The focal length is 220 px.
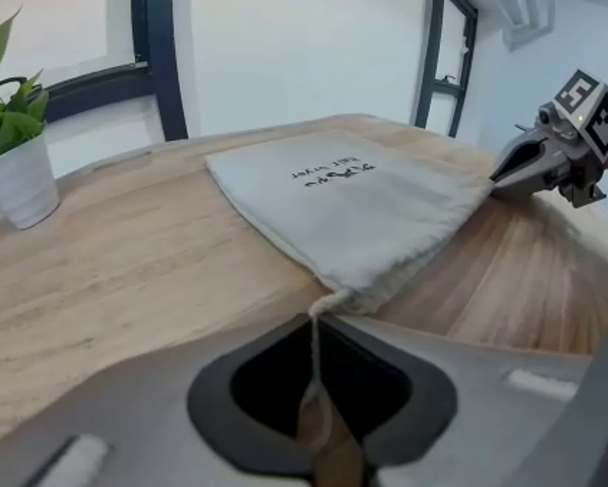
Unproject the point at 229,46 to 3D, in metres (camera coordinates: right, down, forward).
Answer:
(-0.274, -0.679, 0.551)

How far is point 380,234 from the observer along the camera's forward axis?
15.4cm

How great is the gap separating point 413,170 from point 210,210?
24.3 cm

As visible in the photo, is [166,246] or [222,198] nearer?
[166,246]

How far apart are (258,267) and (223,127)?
794 millimetres

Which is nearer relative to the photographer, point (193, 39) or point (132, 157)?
point (132, 157)

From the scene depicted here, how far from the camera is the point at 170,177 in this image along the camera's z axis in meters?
0.254

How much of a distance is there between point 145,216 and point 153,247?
56 millimetres

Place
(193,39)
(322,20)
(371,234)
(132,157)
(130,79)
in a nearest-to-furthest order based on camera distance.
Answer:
(371,234) < (132,157) < (130,79) < (193,39) < (322,20)

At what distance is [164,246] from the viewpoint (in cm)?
16.2

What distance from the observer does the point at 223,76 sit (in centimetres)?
61.2

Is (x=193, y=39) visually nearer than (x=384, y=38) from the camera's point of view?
Yes

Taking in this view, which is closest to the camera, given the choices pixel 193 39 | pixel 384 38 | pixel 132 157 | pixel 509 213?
pixel 509 213

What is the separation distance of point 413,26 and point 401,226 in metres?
1.651

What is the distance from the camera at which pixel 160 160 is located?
30.4 centimetres

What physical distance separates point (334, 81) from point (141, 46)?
2.711ft

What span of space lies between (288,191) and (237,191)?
2.04 inches

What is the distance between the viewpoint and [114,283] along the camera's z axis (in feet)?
0.429

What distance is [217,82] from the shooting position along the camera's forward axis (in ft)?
2.018

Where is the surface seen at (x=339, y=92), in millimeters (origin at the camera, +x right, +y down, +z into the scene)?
(181, -759, 920)

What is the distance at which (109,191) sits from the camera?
0.751ft

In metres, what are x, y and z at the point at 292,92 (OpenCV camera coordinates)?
(-0.054, -0.647, 0.793)

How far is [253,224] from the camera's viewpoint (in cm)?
17.8
